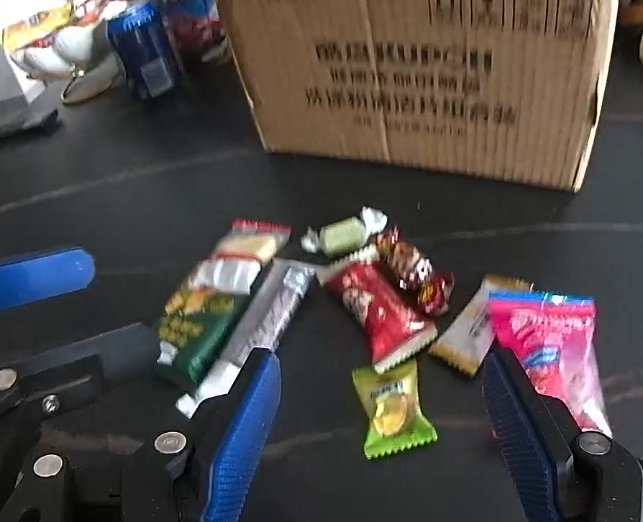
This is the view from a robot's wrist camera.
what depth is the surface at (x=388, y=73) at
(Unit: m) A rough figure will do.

Roughly 0.24 meters.

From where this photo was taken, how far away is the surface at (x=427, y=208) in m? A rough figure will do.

About 0.27 meters.

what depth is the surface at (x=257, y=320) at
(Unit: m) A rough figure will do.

The surface at (x=257, y=320) sits about 0.23 meters away.

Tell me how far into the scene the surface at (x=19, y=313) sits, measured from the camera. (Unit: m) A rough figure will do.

The depth is 0.29 meters.

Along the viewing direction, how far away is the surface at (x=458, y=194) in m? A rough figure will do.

0.27 meters, roughly.

